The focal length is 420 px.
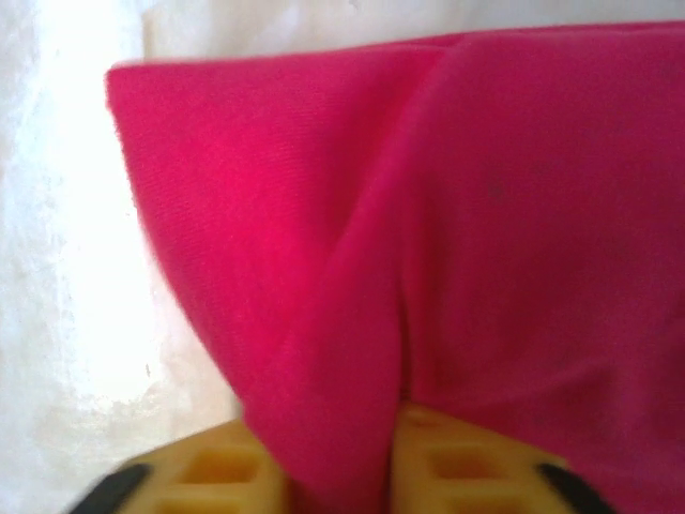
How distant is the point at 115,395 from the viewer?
0.09 meters

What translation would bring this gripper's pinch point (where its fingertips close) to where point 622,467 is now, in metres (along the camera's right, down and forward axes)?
(0.064, 0.012, 0.003)

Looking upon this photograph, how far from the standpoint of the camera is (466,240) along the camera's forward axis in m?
0.08

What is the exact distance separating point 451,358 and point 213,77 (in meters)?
0.07

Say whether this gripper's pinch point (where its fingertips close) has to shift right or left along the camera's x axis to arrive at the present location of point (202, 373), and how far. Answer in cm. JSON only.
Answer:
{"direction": "left", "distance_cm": 3.1}

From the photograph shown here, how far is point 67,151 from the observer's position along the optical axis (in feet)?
0.26

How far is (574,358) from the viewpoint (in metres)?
0.09

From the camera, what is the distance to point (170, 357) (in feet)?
0.29

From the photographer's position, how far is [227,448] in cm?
6.9

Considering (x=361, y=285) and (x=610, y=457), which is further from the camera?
(x=610, y=457)

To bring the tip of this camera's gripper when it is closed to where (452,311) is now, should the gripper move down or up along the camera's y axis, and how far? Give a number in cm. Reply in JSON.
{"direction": "up", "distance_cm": 2.5}

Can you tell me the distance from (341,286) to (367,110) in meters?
0.03

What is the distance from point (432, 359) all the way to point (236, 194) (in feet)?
0.16

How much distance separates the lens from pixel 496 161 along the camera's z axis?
8.1 centimetres

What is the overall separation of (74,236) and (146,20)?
0.04m

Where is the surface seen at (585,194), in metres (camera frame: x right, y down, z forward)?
(0.049, -0.014, 0.084)

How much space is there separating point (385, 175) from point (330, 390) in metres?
0.04

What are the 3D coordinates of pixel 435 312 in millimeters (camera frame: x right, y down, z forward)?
(18, 10, 83)

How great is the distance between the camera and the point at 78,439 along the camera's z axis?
0.09m

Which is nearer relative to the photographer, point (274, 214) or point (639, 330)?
point (274, 214)

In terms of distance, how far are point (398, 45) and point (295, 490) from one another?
0.08 metres

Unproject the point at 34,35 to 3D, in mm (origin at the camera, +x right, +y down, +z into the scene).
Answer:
(-55, -40, 74)

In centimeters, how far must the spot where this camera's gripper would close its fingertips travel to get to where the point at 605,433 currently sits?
5.9

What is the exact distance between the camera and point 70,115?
0.08m

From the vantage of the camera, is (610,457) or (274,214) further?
(610,457)
